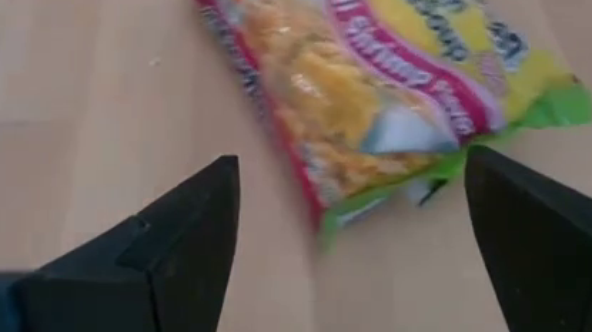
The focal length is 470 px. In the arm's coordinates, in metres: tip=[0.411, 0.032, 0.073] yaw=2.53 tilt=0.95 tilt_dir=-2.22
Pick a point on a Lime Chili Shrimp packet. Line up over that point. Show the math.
Lime Chili Shrimp packet: at (393, 79)
Where the gripper would land: (318, 264)
Offset right in the picture ≈ 0.026 m
Offset up in the picture ≈ 0.057 m
Picture right, in the arm's axes = (cos(yaw), sin(yaw)) = (cos(2.53), sin(2.53)) = (-0.819, 0.574)
Picture up, in the arm's axes = (-sin(yaw), cos(yaw)) = (-0.574, -0.819)
Move = offset right × picture right + offset up × picture up = 0.026 × (-0.819, 0.574) + 0.057 × (-0.574, -0.819) = (-0.054, -0.032) m
Target = tip + move = (0.411, 0.032) + (-0.054, -0.032) = (0.357, 0.000) m
Distance to move = √((-0.054)² + (-0.032)²) = 0.063 m
Already lined up (within 0.02 m)? 0.063 ≥ 0.02, so no
